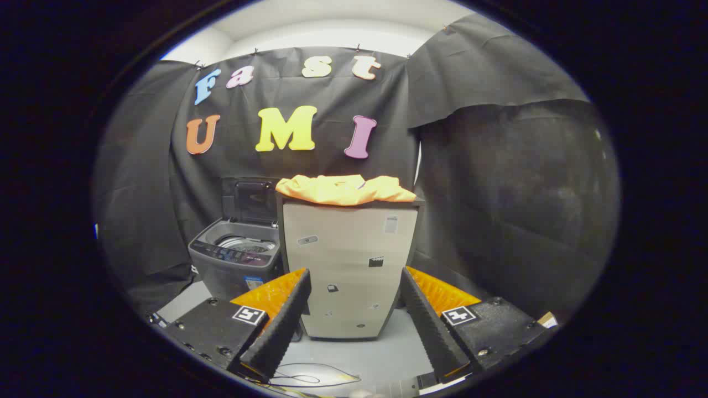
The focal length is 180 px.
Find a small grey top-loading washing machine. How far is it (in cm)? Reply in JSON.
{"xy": [244, 252], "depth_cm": 49.3}
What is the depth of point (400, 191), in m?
0.432
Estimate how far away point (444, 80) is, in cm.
54.9
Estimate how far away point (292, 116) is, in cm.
87.7
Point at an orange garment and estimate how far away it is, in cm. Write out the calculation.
Location: (343, 189)
Endpoints: (276, 190), (407, 190)
Size in pixels = 407 - 276 = 131 px
Actual size ≈ 32.1 cm
Distance from the camera = focal length * actual size / size in pixels = 180 * 32.1 / 131 = 44.1 cm
